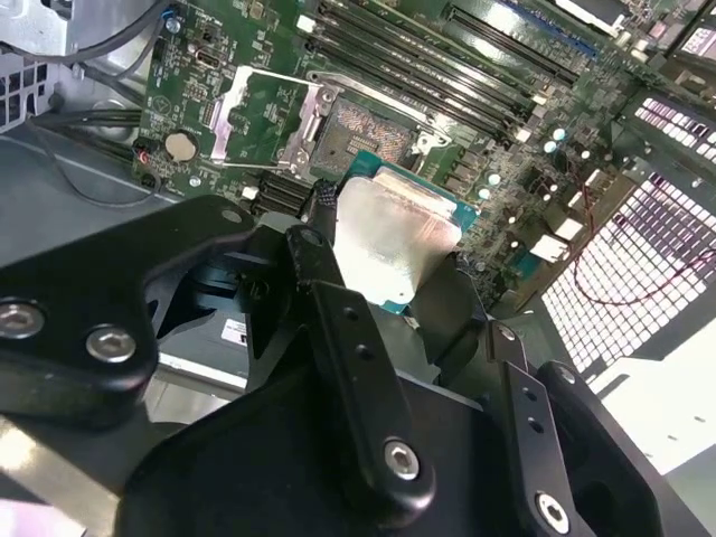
How much distance lies between the spot at pixel <171, 265> and the spot at pixel <270, 109>, point to point (centimeters)? No need to be exact.
around 23 centimetres
Which is more close to camera, the spot at pixel <171, 265> or the spot at pixel <394, 22>?
the spot at pixel <171, 265>
Report the depth value at the spot at pixel <505, 391>. (in centimeters) No need to be exact.
around 9 centimetres
Please tell me the depth of the spot at pixel <66, 28> as seen from the camera. (in centimeters) No need to be exact.
around 19 centimetres
Camera-to-spot at pixel <270, 109> range (centimeters)? No need to be exact.
around 29 centimetres
how far between the spot at pixel <505, 391> and the spot at pixel <648, 107>
(in centimeters) No need to be exact.
around 26 centimetres
